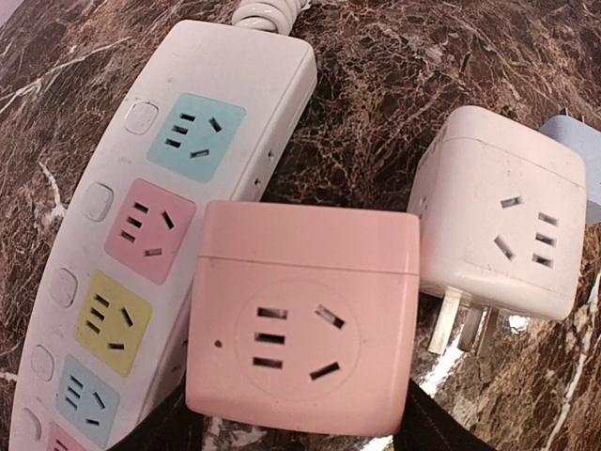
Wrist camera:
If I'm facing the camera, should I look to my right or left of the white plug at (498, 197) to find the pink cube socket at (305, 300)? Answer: right
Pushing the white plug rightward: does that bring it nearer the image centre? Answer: no
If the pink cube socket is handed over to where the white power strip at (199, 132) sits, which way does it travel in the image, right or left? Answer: left
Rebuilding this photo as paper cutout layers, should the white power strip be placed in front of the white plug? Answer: no
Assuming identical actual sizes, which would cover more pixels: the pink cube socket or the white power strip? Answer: the pink cube socket
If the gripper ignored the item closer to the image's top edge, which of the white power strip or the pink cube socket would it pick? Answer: the pink cube socket
